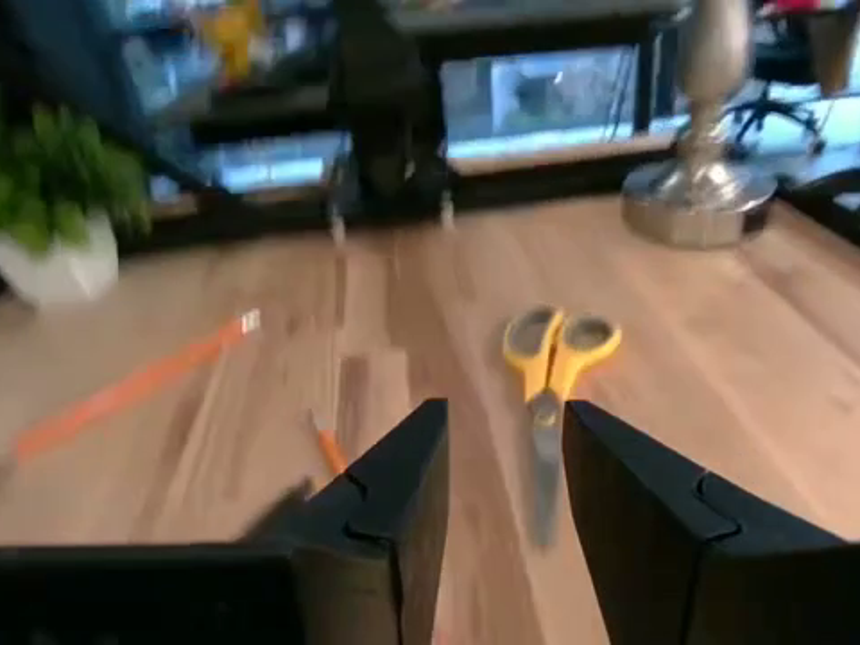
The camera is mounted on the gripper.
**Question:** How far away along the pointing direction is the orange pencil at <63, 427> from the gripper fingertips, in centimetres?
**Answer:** Around 21.6 centimetres.

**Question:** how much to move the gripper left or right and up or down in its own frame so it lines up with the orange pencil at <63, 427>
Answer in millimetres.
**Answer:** Left by 256 millimetres; down by 128 millimetres.

